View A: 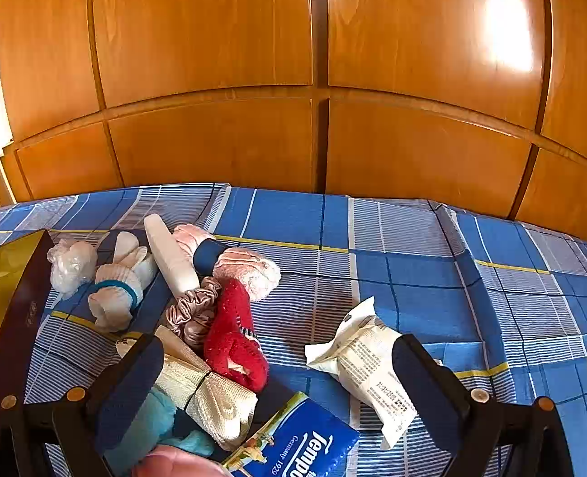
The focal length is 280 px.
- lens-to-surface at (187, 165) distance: 43.8 centimeters
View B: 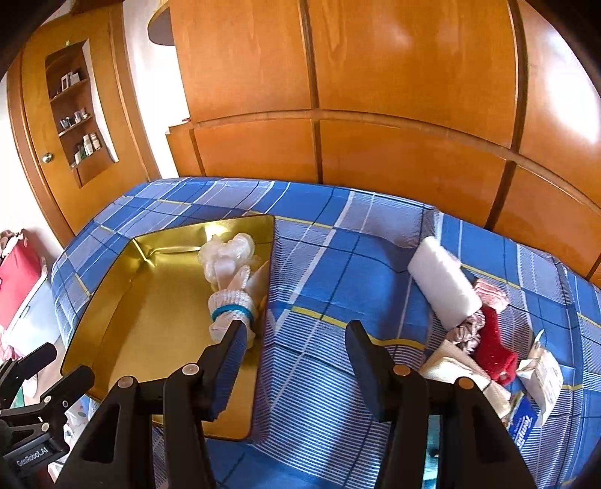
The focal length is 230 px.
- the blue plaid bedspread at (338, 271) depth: 28.9 centimeters
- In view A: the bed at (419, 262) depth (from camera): 30.2 centimeters
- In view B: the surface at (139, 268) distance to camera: 34.6 centimeters
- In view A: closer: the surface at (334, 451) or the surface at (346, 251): the surface at (334, 451)
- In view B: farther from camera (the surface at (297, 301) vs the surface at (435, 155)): the surface at (435, 155)
